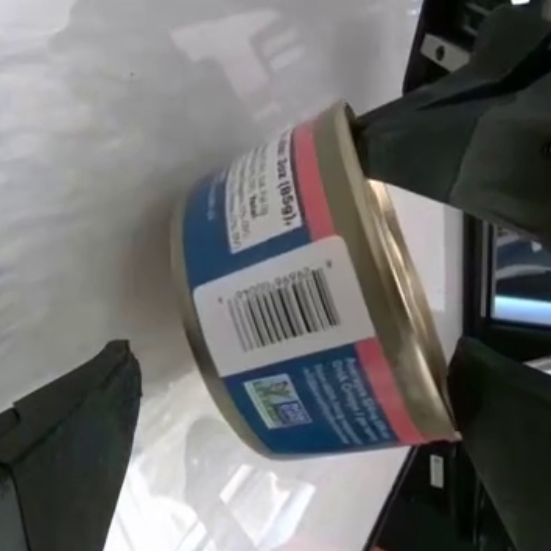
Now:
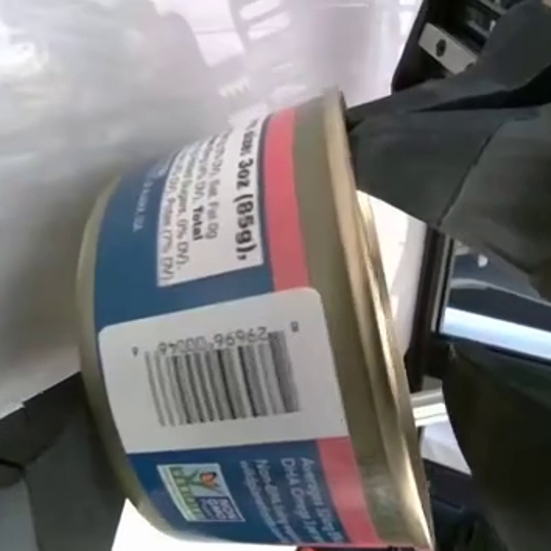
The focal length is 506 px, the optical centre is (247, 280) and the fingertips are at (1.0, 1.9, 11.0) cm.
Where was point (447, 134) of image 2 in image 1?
[442, 125]
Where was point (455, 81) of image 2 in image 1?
[447, 81]
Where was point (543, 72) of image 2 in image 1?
[521, 63]
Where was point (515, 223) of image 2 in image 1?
[515, 191]
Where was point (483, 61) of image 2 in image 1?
[472, 60]
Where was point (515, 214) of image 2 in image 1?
[513, 183]
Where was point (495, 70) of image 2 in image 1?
[481, 67]
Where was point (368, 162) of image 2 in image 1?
[378, 155]
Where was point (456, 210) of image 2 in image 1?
[460, 186]
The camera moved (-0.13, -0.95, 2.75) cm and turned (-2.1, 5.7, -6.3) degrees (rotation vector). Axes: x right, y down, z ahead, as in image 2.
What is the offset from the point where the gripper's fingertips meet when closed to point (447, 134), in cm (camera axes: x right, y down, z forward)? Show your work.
In image 1: (442, 125)
Lens distortion: small
Corrected for the turn = (442, 125) rotated by (2.1, -5.7, 6.3) degrees = (404, 129)
Shift in x = 404 - 447 = -43 px
Pixels from centre = 404 - 247 = 157 px
Depth = (focal length * move right - pixels from centre * move ahead) / shift = (506 * (-0.13) - 157 * 2.75) / (-43) = (-65.78 - 431.75) / (-43) = -497.53 / (-43) = 11.6 cm
Right of the camera = (x - centre x) * depth / focal length = (447 - 247) * 11.6 / 506 = 4.6 cm
Down from the camera = (y - centre y) * depth / focal length = (134 - 280) * 11.6 / 506 = -3.3 cm
From the fingertips = (right, down, depth) - fingertips = (4.6, -3.3, 11.6) - (1.0, 1.9, 11.0) = (3.6, -5.2, 0.6) cm
If I closed now, would that point be between the fingertips? no
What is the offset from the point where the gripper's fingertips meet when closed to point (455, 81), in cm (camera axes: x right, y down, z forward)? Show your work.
In image 1: (447, 81)
Lens distortion: small
Corrected for the turn = (447, 81) rotated by (2.1, -5.7, 6.3) degrees = (414, 87)
Shift in x = 414 - 455 = -41 px
Pixels from centre = 414 - 247 = 167 px
Depth = (focal length * move right - pixels from centre * move ahead) / shift = (506 * (-0.13) - 167 * 2.75) / (-41) = (-65.78 - 459.25) / (-41) = -525.03 / (-41) = 12.8 cm
Right of the camera = (x - centre x) * depth / focal length = (455 - 247) * 12.8 / 506 = 5.3 cm
Down from the camera = (y - centre y) * depth / focal length = (81 - 280) * 12.8 / 506 = -5.0 cm
From the fingertips = (right, down, depth) - fingertips = (5.3, -5.0, 12.8) - (1.0, 1.9, 11.0) = (4.3, -6.9, 1.8) cm
If I closed now, would that point be between the fingertips? no
